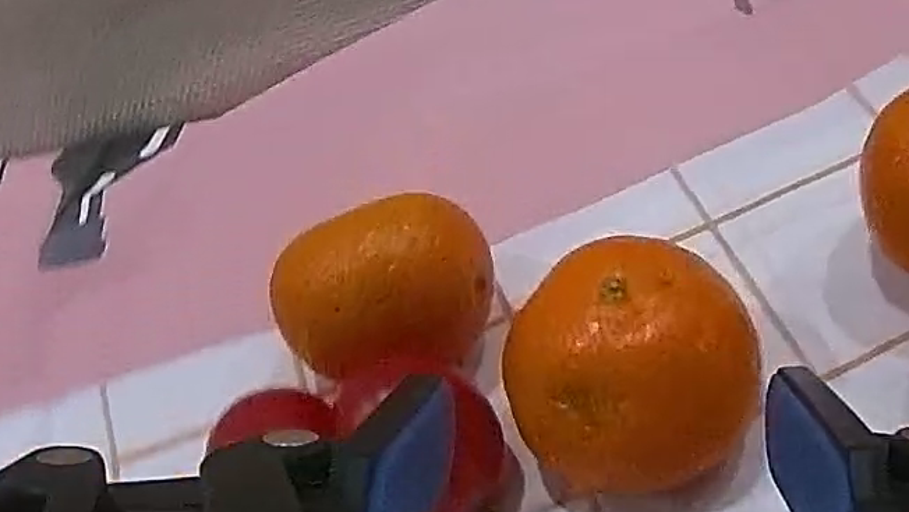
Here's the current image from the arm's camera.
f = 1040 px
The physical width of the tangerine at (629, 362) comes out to 45mm.
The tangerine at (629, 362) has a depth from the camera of 168mm.
